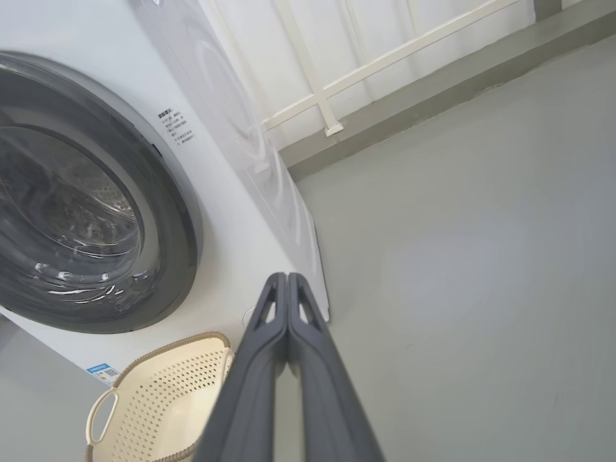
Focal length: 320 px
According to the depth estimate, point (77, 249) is 0.52 m from the camera.
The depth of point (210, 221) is 0.47 m.
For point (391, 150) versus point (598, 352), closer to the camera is point (598, 352).
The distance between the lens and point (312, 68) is 1.03 m.
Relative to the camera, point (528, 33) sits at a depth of 1.10 m.
